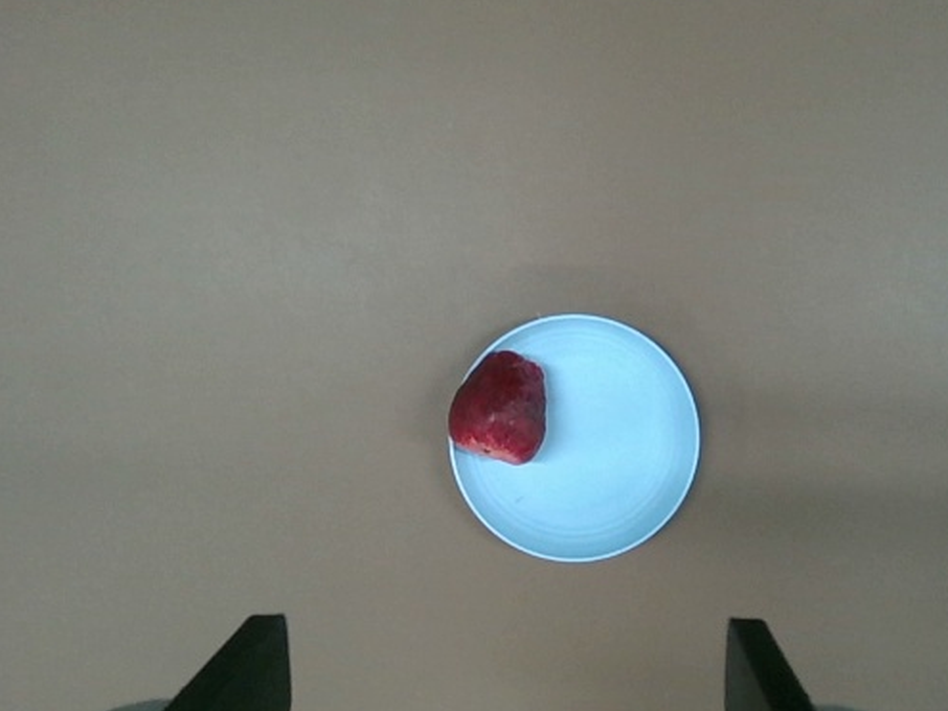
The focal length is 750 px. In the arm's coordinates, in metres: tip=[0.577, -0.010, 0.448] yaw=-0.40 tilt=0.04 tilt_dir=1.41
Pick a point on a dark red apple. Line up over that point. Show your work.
Dark red apple: at (498, 407)
Spot straight below the gripper: (548, 433)
Error right in the picture ≈ -0.034 m
Error up in the picture ≈ 0.027 m
Picture right, in the arm's axes = (cos(yaw), sin(yaw)) = (cos(-0.40), sin(-0.40)) = (0.921, -0.389)
Picture up, in the arm's axes = (-sin(yaw), cos(yaw)) = (0.389, 0.921)
Move = error right * picture right + error up * picture up = -0.034 * (0.921, -0.389) + 0.027 * (0.389, 0.921) = (-0.021, 0.038) m
Target = tip + move = (0.577, -0.010) + (-0.021, 0.038) = (0.556, 0.028) m
Length of the move = sqrt((-0.021)^2 + 0.038^2) = 0.043 m
Already lined up (within 0.02 m)? 0.043 >= 0.02, so no
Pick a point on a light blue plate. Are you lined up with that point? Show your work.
Light blue plate: at (613, 468)
Spot straight below the gripper: (548, 433)
Error right in the picture ≈ 0.053 m
Error up in the picture ≈ -0.031 m
Picture right, in the arm's axes = (cos(yaw), sin(yaw)) = (cos(-0.40), sin(-0.40)) = (0.921, -0.389)
Picture up, in the arm's axes = (-sin(yaw), cos(yaw)) = (0.389, 0.921)
Move = error right * picture right + error up * picture up = 0.053 * (0.921, -0.389) + (-0.031) * (0.389, 0.921) = (0.037, -0.049) m
Target = tip + move = (0.577, -0.010) + (0.037, -0.049) = (0.614, -0.059) m
Length of the move = sqrt(0.037^2 + (-0.049)^2) = 0.061 m
Lined up (within 0.02 m)? 0.061 >= 0.02, so no
